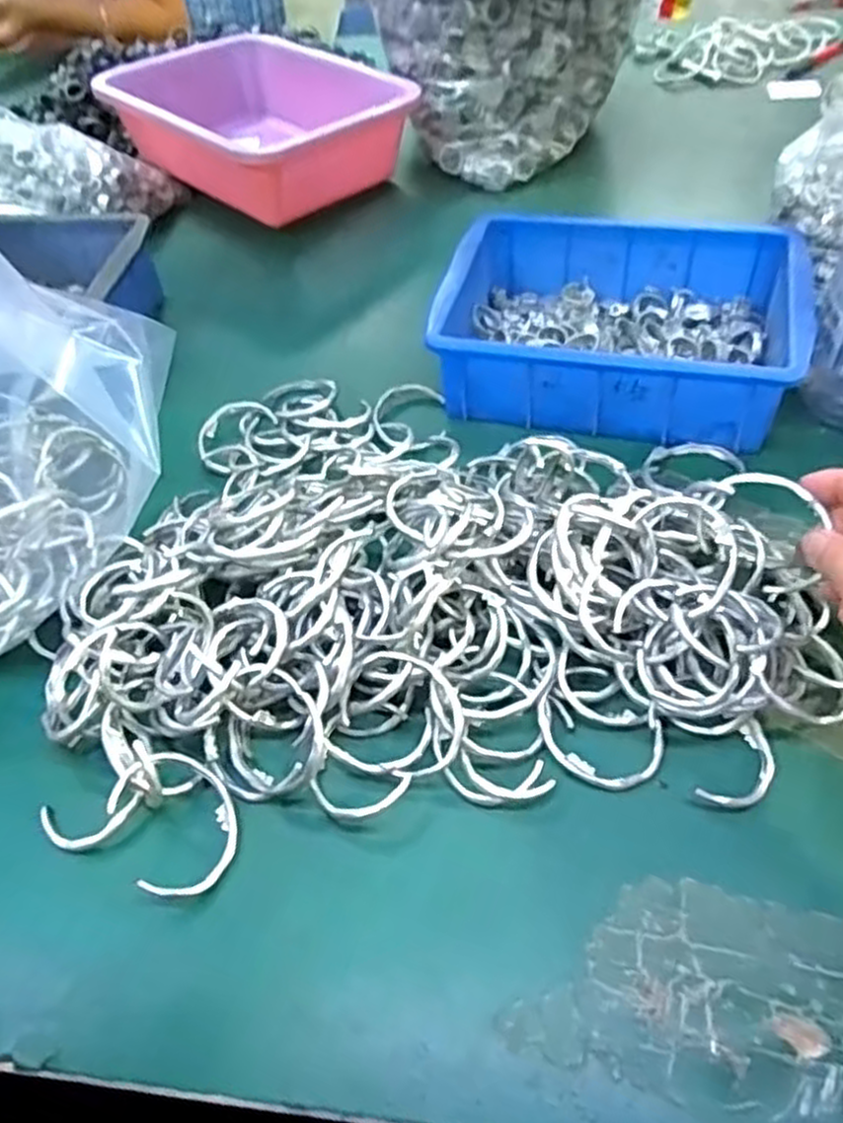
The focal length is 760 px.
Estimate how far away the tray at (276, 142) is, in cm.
81.2
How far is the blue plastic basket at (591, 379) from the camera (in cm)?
55.7
